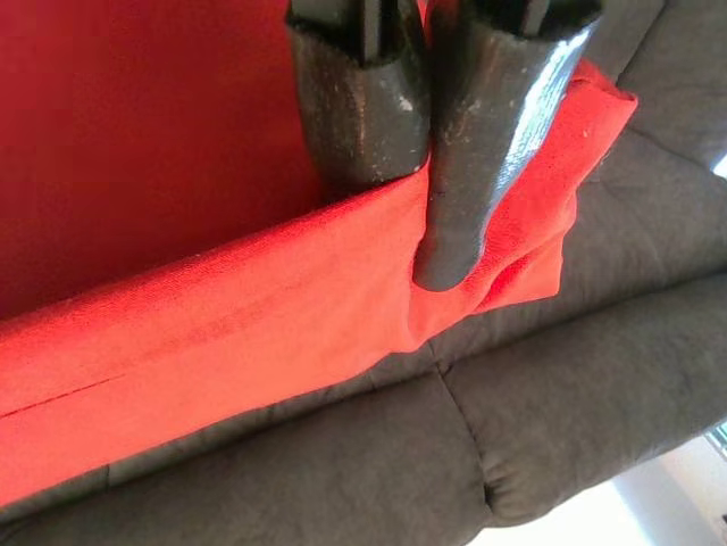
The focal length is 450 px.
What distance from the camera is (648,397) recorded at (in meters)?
0.618

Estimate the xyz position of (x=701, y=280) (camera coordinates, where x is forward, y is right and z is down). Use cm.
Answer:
(76.5, 58.2, 0.1)

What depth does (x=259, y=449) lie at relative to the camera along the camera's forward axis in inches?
20.26

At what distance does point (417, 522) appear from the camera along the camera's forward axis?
0.514 m

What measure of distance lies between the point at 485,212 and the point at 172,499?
51.9 cm

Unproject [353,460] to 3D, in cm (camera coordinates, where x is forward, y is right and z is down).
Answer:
(51.9, -1.4, 21.0)

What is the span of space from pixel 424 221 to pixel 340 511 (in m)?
0.494

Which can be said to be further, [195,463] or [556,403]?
[556,403]

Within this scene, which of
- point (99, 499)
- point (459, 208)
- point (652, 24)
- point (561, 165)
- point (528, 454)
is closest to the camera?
point (459, 208)

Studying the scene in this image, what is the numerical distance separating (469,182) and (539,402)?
60.0cm

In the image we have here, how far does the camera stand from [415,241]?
0.255ft

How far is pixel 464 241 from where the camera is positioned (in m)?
0.078

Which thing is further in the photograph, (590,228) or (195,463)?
(590,228)

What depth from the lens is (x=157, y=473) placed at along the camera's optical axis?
19.39 inches

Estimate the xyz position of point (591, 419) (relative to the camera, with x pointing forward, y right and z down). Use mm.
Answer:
(593, 302, 187)

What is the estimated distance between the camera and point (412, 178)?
6.4 centimetres

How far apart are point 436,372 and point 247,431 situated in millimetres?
265

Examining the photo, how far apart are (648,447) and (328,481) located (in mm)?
446

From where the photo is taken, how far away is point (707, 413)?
63.8 cm

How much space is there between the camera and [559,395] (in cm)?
59.9

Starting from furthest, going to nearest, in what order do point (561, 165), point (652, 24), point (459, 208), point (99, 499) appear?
1. point (652, 24)
2. point (99, 499)
3. point (561, 165)
4. point (459, 208)

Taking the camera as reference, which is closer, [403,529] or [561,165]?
[561,165]

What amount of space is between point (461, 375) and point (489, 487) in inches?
5.69
